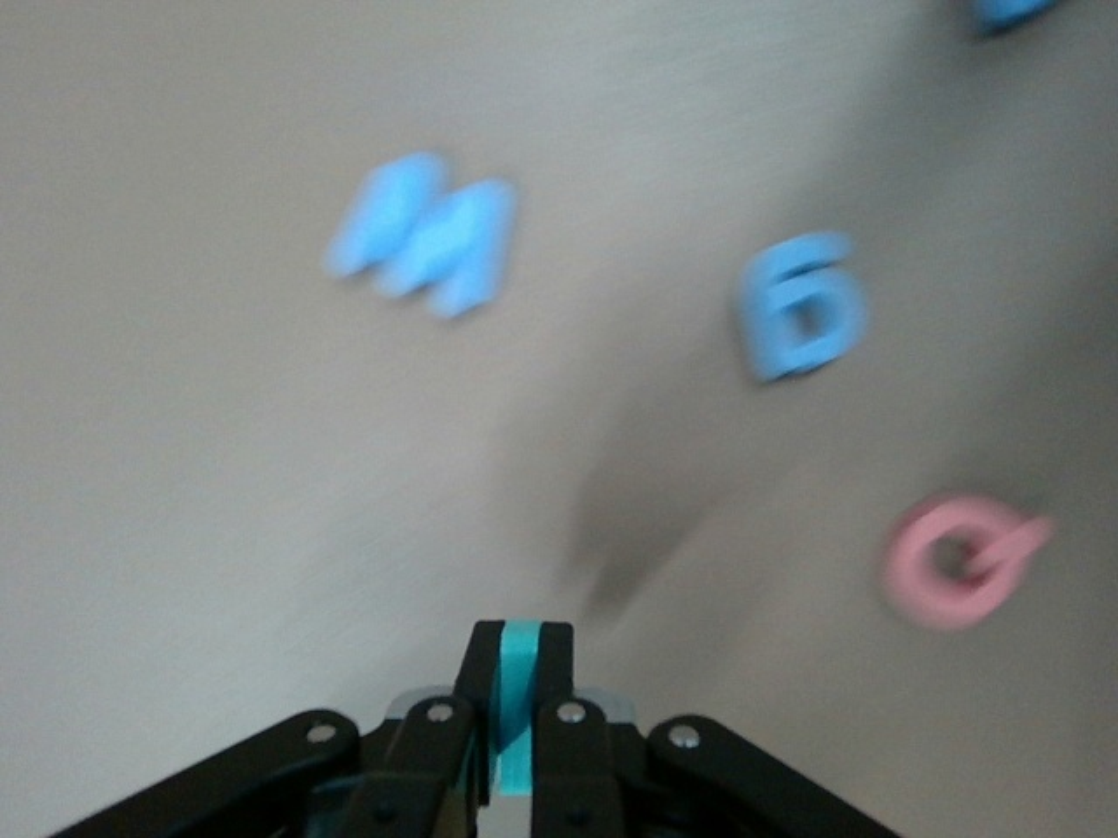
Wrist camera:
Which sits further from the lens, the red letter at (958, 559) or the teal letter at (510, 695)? Looks like the red letter.
